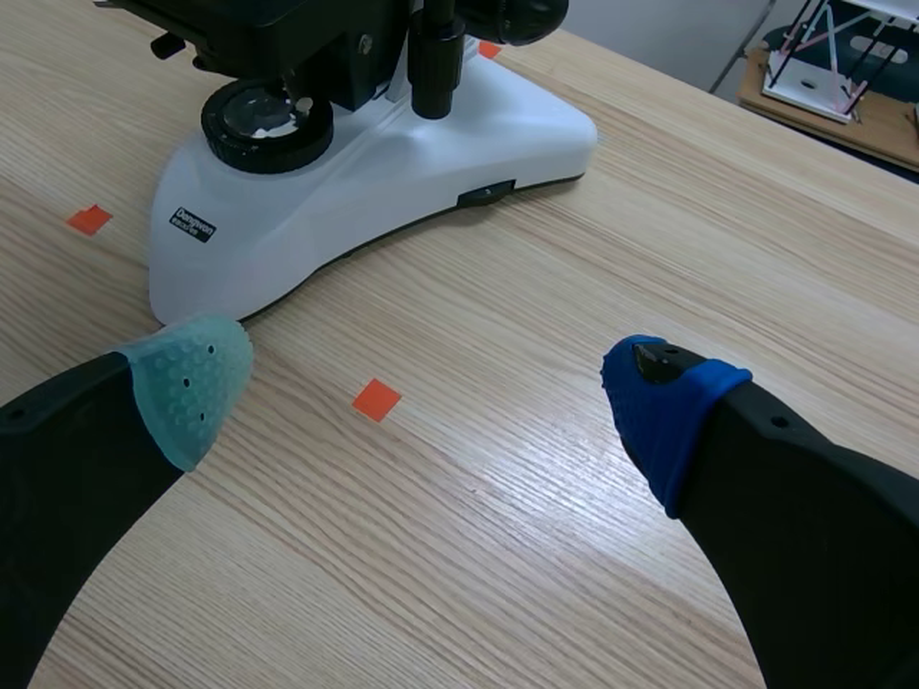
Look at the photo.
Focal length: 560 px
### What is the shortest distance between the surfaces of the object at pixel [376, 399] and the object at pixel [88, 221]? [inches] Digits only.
7.8

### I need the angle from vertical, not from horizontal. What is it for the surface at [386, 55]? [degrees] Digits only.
9

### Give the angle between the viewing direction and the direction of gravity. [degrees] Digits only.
30

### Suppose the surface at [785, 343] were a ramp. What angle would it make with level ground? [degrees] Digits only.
0

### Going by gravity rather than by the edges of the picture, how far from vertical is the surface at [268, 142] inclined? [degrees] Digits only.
82

